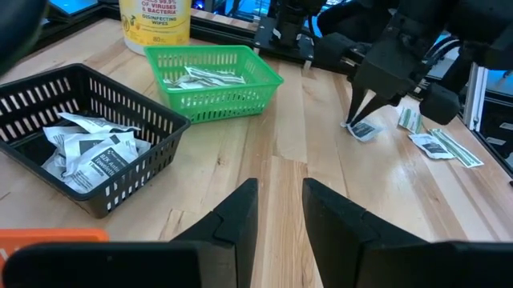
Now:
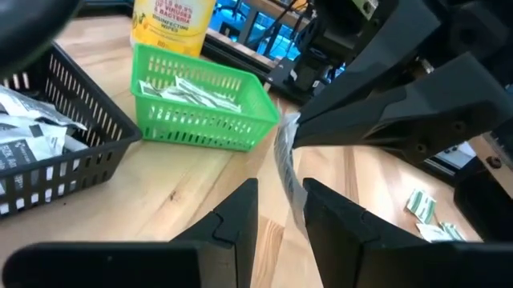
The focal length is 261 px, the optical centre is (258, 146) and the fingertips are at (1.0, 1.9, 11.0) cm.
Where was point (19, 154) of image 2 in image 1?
[113, 158]
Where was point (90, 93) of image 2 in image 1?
[136, 100]
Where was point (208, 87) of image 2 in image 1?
[211, 68]
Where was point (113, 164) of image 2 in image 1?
[174, 149]
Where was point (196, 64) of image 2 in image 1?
[196, 50]
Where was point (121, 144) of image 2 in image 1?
[178, 133]
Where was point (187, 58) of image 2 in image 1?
[187, 48]
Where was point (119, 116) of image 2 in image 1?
[169, 113]
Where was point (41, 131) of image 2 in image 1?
[118, 139]
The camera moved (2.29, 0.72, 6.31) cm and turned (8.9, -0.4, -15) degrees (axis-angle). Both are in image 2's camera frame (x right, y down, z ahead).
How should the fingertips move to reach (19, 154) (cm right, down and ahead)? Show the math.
Same point in image 1: (113, 158)
Lens distortion: small
Corrected for the turn = (113, 158) rotated by (-8.9, 0.4, 15) degrees = (111, 160)
Shift in x = 111 - 19 = 92 px
Pixels from centre = 111 - 258 = -147 px
Depth = (focal length × move right - pixels from centre × move ahead) / shift = (261 × 2.29 - (-147) × 6.31) / 92 = (597.69 - (-927.57)) / 92 = 1525.26 / 92 = 16.6 cm
Right of the camera ≈ -15.4 cm
Down from the camera ≈ 0.5 cm
From the fingertips = (right, down, depth) - fingertips = (-15.4, 0.5, 16.6) - (1.0, 1.9, 11.0) = (-16.4, -1.4, 5.6) cm
Is that point where the fingertips would close? no
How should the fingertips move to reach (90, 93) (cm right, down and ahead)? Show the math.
Same point in image 1: (136, 100)
Lens distortion: small
Corrected for the turn = (136, 100) rotated by (-8.9, 0.4, 15) degrees = (151, 112)
Shift in x = 151 - 90 = 61 px
Pixels from centre = 151 - 258 = -107 px
Depth = (focal length × move right - pixels from centre × move ahead) / shift = (261 × 2.29 - (-107) × 6.31) / 61 = (597.69 - (-675.17)) / 61 = 1272.86 / 61 = 20.9 cm
Right of the camera = (x - centre x) × depth / focal length = (90 - 258) × 20.9 / 261 = -13.5 cm
Down from the camera = (y - centre y) × depth / focal length = (93 - 146) × 20.9 / 261 = -4.2 cm
From the fingertips = (right, down, depth) - fingertips = (-13.5, -4.2, 20.9) - (1.0, 1.9, 11.0) = (-14.5, -6.1, 9.9) cm
Is that point where the fingertips would close? no
